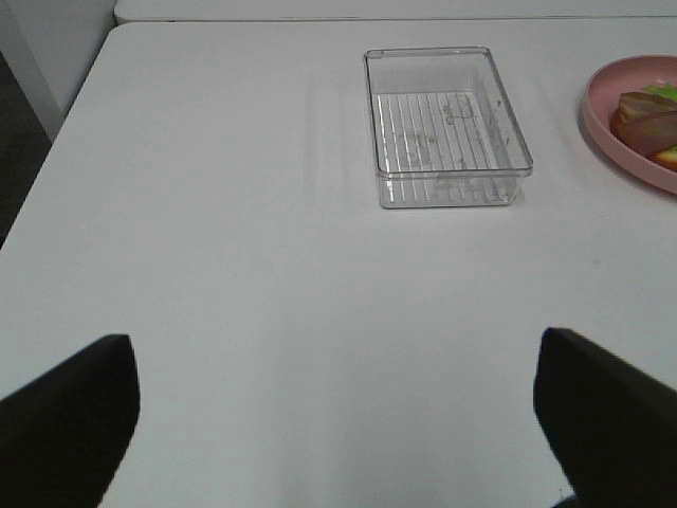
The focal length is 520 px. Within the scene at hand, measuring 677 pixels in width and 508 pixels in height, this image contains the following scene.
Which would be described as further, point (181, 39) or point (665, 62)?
point (181, 39)

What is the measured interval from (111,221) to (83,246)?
3.2 centimetres

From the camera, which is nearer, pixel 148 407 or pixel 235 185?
pixel 148 407

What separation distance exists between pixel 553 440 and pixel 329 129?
461 millimetres

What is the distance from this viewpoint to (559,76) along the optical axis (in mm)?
605

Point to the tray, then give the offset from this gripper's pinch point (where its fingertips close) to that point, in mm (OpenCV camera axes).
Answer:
(508, 118), offset (160, -137, 369)

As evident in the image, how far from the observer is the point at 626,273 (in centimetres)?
42.9

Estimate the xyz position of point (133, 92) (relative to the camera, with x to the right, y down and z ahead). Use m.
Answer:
(-0.225, -0.154, 0.585)

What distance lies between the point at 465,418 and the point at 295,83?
406 mm

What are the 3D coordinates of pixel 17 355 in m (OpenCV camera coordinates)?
(-0.230, 0.089, 0.380)

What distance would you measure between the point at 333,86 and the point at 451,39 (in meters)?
0.176

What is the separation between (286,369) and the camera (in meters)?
0.373

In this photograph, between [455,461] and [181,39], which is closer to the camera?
[455,461]

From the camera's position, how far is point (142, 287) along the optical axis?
1.373 ft

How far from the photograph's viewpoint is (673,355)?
0.382 meters

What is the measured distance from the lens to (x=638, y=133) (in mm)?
502

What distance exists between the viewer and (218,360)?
37.8cm

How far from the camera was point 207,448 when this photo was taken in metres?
0.338
